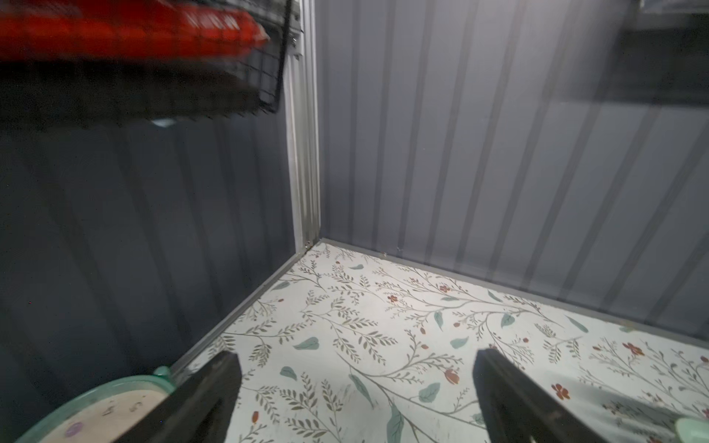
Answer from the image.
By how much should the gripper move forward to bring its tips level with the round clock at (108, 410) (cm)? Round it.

around 6 cm

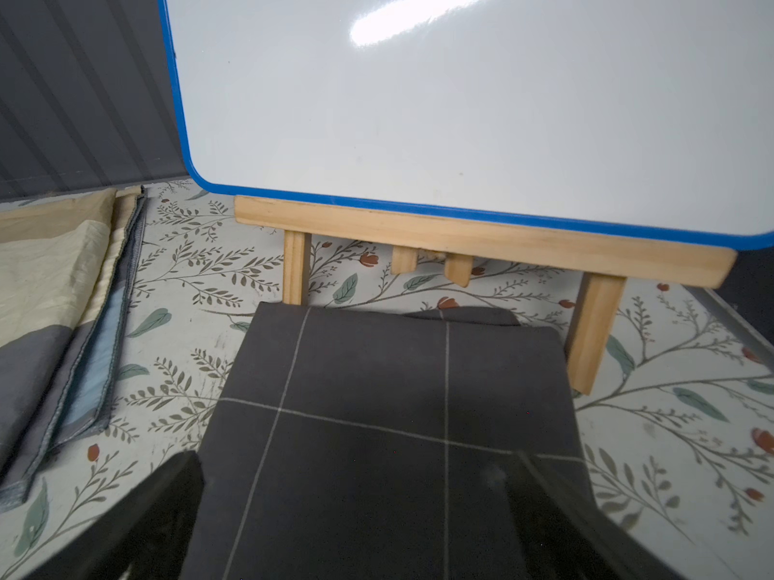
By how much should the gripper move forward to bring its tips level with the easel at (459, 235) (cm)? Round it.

around 8 cm

